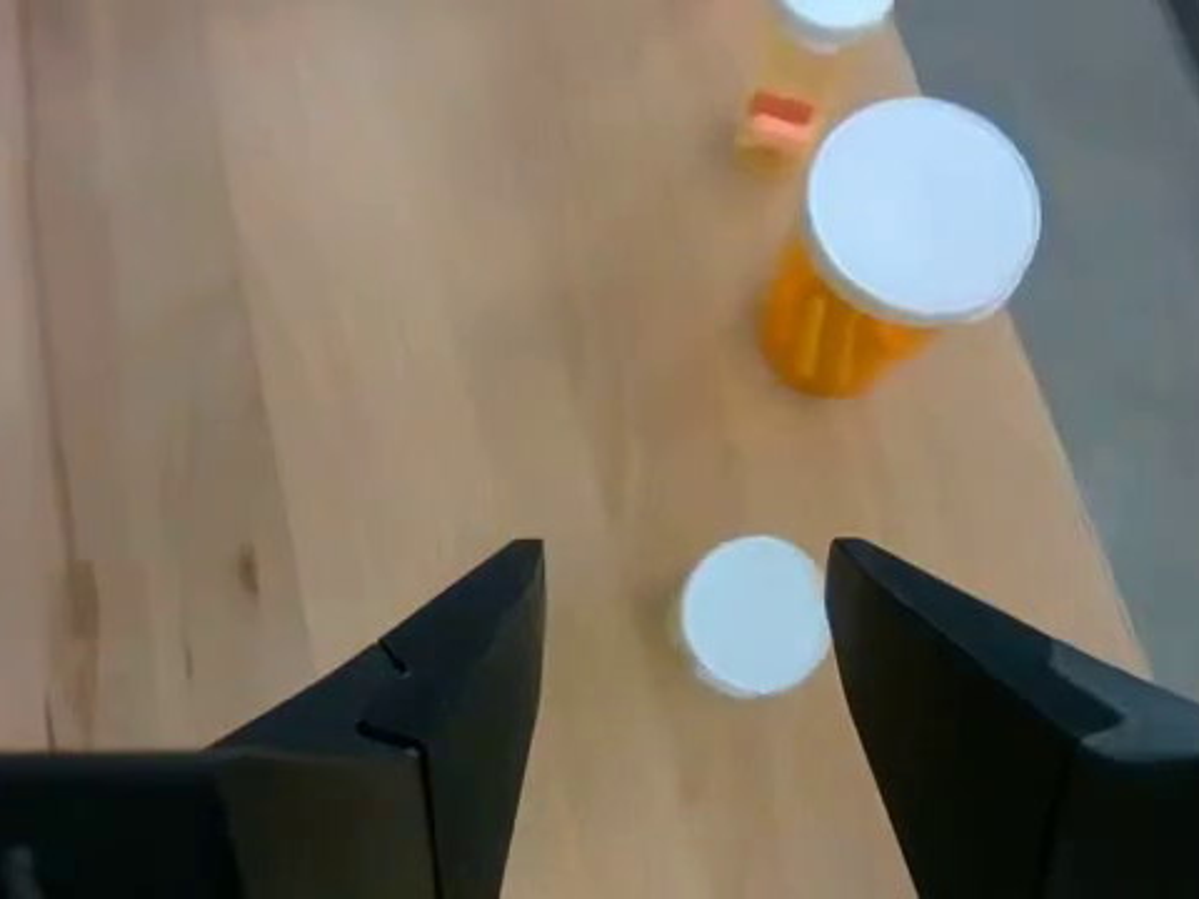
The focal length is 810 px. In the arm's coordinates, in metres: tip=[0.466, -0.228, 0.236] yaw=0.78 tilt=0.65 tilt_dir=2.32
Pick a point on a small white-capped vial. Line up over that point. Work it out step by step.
Small white-capped vial: pixel (753, 615)
Going straight down, the gripper lands at: (666, 621)
Offset right in the image ≈ 0.018 m
Offset up in the image ≈ 0.002 m
Image right, in the arm's axes = (cos(yaw), sin(yaw)) = (cos(0.78), sin(0.78)) = (0.711, 0.703)
Image up, in the arm's axes = (-sin(yaw), cos(yaw)) = (-0.703, 0.711)
Move = offset right × image right + offset up × image up = 0.018 × (0.711, 0.703) + 0.002 × (-0.703, 0.711) = (0.011, 0.014) m
Goal = tip + move = (0.466, -0.228) + (0.011, 0.014) = (0.477, -0.214) m
Length of the move = √(0.011² + 0.014²) = 0.018 m
Lined up before moving (within 0.02 m)? 0.018 < 0.02, so yes
